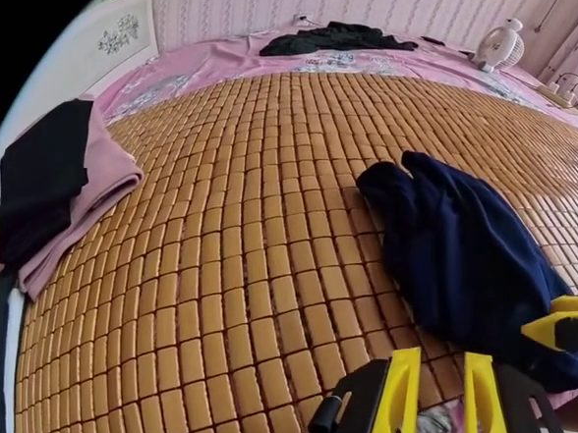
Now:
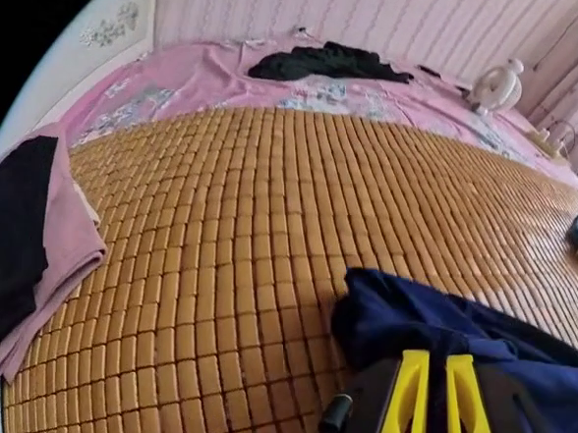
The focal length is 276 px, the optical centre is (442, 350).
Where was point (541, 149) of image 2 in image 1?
[552, 101]
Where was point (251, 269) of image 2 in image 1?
[277, 168]
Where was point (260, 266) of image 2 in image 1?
[285, 166]
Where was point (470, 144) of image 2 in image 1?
[479, 92]
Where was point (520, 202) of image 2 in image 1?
[534, 135]
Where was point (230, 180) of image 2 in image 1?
[256, 118]
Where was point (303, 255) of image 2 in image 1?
[325, 159]
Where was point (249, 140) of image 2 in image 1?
[270, 94]
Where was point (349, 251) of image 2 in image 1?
[368, 156]
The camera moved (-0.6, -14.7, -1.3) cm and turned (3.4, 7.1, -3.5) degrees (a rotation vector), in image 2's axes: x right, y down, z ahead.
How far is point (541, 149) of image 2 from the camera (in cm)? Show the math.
Same point in image 1: (552, 101)
Lens distortion: too large to triangulate
Depth: about 118.7 cm
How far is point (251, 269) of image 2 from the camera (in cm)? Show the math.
Same point in image 1: (277, 168)
Lens distortion: too large to triangulate
Depth: about 29.7 cm
